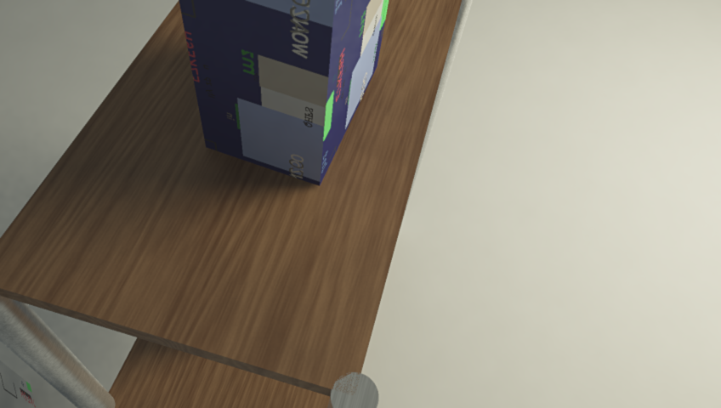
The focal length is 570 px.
[INFO] farther item, the point at (45, 315) vs the point at (258, 178): the point at (45, 315)
[INFO] farther item, the point at (207, 210) vs the point at (30, 386): the point at (30, 386)
[INFO] farther item, the point at (257, 246) vs the point at (482, 195): the point at (482, 195)
